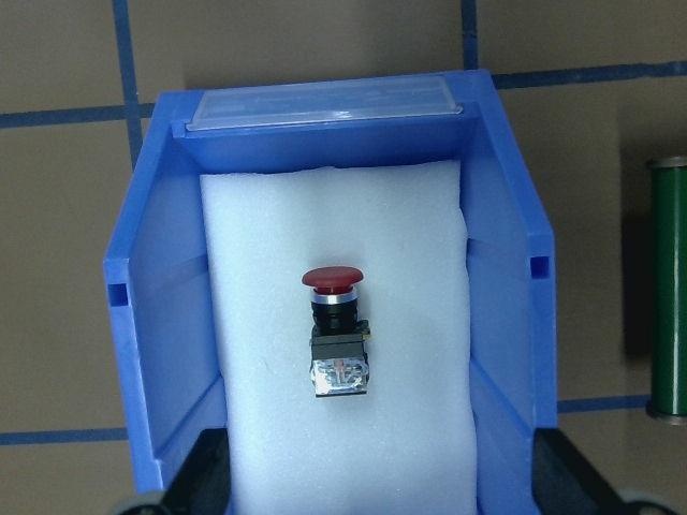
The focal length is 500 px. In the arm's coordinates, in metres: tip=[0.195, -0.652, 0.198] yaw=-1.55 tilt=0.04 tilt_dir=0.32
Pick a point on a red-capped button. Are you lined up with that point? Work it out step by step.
Red-capped button: at (330, 279)
Going straight down, the gripper lands at: (371, 334)
Gap right in the image ≈ -0.024 m
Gap up in the image ≈ 0.037 m
Image right, in the arm's axes = (cos(yaw), sin(yaw)) = (cos(-1.55), sin(-1.55)) = (0.021, -1.000)
Image up, in the arm's axes = (-sin(yaw), cos(yaw)) = (1.000, 0.021)
Move = gap right × image right + gap up × image up = -0.024 × (0.021, -1.000) + 0.037 × (1.000, 0.021) = (0.036, 0.025) m
Goal = tip + move = (0.195, -0.652) + (0.036, 0.025) = (0.231, -0.627) m
Distance to move = √(0.036² + 0.025²) = 0.044 m
Lined up (within 0.02 m)? 0.044 ≥ 0.02, so no
